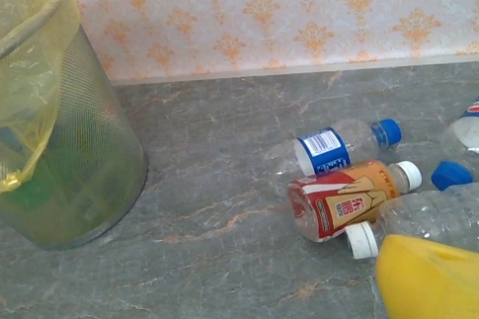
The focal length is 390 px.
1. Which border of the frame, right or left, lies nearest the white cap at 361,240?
right
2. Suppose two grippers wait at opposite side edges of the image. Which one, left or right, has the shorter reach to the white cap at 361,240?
right
